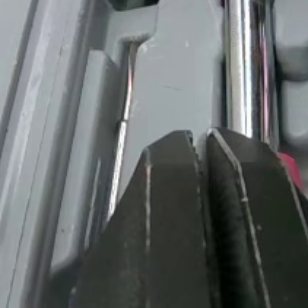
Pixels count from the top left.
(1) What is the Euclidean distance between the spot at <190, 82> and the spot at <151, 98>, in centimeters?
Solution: 0.9 centimeters
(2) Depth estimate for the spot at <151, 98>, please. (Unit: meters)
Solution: 0.125 meters
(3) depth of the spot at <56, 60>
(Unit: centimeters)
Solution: 13.5 centimeters
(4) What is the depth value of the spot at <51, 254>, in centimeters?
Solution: 11.2 centimeters
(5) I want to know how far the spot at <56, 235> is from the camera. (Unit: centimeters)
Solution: 11.5 centimeters
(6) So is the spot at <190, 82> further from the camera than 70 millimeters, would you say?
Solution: Yes
